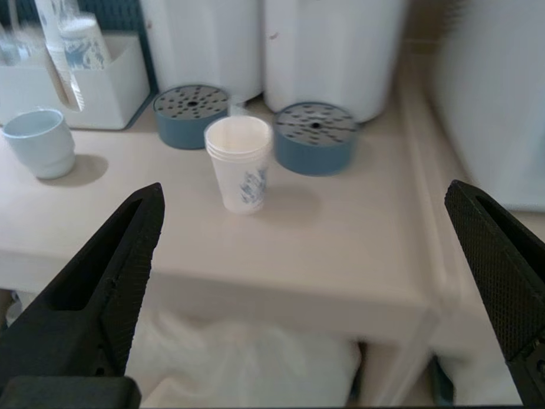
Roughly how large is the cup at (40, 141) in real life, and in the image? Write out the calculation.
True span ≈ 9.6 cm
Endpoints: (27, 112), (57, 177)
Apparent span = √((57 - 27)² + (177 - 112)²) = 72 px
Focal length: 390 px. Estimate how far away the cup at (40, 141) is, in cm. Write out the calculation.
Depth = focal length × true span / apparent span = 390 × 9.6 / 72 = 52.0 cm
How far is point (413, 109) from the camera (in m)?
0.61
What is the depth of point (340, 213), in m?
0.48
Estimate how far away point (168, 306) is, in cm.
47.6
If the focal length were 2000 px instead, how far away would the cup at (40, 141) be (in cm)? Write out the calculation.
Depth = focal length × true span / apparent span = 2000 × 9.6 / 72 = 266.7 cm
